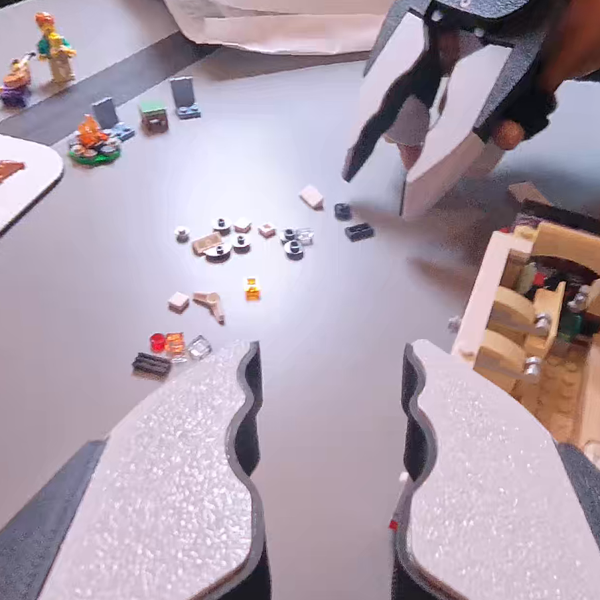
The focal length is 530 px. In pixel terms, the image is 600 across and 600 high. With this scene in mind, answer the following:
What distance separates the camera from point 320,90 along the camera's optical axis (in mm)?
451

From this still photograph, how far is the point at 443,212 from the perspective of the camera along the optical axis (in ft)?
1.123

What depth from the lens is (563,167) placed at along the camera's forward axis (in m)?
0.384

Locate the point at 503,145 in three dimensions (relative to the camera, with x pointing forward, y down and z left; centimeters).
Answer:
(30.1, -8.0, -11.2)

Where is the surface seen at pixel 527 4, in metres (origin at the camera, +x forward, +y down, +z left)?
(0.269, -0.134, -0.108)

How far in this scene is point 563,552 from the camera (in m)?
0.067

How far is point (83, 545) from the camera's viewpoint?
0.234 feet

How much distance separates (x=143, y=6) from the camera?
21.80 inches

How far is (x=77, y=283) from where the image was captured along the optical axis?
0.289 meters

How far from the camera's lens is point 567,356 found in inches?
9.21

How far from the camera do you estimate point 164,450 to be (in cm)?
9.0
